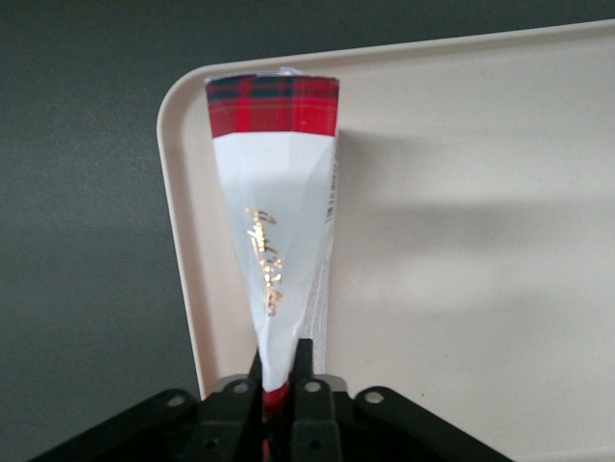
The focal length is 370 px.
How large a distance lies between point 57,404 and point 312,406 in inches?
8.38

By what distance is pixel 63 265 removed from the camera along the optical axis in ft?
0.72

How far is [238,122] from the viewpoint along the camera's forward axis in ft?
0.38

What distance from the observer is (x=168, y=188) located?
0.21 metres

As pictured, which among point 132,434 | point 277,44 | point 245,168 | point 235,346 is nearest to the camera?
point 132,434

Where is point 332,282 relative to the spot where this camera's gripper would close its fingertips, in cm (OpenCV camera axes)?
(2.6, -2.4, 6.2)

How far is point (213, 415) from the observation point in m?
0.10

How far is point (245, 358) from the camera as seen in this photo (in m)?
0.23

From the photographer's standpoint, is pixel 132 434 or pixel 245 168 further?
pixel 245 168

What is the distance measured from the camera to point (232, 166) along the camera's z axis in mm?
116

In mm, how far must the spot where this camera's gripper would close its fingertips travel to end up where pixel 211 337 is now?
82

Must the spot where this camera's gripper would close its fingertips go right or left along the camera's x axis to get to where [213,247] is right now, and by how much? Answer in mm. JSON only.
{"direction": "left", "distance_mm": 45}

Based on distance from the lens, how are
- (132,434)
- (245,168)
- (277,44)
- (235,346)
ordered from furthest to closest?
(235,346) → (277,44) → (245,168) → (132,434)

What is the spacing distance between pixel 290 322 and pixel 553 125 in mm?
197

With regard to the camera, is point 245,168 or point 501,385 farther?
point 501,385

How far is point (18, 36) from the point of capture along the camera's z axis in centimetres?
20.5

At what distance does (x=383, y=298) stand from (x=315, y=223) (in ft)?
0.40

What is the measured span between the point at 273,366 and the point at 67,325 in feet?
0.57

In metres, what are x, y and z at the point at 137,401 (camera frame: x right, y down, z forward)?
(-0.108, 0.104, 0.233)

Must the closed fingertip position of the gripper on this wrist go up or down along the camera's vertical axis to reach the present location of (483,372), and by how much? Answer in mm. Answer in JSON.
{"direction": "down", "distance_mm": 34}

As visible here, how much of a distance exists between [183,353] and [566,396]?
0.801 feet

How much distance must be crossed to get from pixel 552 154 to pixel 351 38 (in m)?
0.13

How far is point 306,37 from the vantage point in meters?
0.21

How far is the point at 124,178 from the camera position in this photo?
0.707 ft

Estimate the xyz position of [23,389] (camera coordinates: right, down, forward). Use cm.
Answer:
(-17.8, 9.5, 23.0)

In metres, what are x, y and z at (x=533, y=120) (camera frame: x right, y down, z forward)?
(0.129, -0.066, 0.213)

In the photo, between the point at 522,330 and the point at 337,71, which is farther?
the point at 522,330
